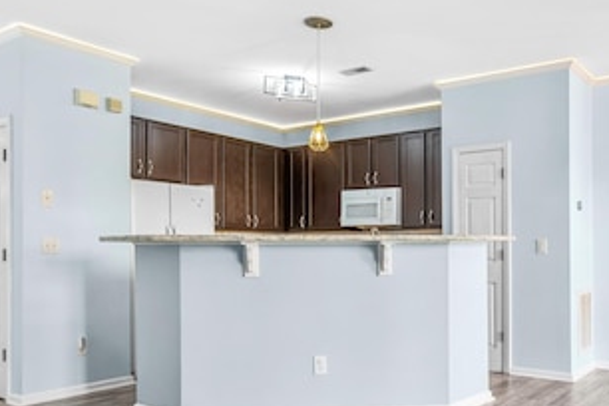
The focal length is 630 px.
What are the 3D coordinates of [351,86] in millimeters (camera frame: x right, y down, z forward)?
(472, -1073, 6039)

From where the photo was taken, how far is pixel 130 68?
563 cm

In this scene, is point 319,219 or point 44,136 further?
point 319,219

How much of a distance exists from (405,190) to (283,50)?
2.09 metres

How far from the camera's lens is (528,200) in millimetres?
5182

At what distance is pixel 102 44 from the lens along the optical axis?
5.18 m

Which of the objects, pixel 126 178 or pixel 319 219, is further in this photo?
pixel 319 219

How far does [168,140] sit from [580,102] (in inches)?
153

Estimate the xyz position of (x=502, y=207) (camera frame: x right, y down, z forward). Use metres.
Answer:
(1.75, 0.04, 5.36)

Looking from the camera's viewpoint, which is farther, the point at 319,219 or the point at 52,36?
the point at 319,219

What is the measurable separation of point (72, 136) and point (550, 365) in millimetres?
4167

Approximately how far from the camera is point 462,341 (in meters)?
4.07

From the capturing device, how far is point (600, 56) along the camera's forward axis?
484 centimetres

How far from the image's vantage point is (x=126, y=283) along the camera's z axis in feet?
17.5

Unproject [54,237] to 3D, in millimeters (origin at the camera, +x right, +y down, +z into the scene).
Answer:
(-1780, 282, 4980)

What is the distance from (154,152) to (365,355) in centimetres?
334

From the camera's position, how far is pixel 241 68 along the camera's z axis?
564 cm

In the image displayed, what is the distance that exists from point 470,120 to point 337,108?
174 cm

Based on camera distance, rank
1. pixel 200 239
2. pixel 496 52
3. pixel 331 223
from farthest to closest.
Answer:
1. pixel 331 223
2. pixel 496 52
3. pixel 200 239

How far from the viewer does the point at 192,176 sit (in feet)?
21.9

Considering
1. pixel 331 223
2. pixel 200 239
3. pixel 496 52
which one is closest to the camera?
pixel 200 239

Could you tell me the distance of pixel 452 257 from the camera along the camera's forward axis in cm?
406

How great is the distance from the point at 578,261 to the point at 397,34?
2385mm
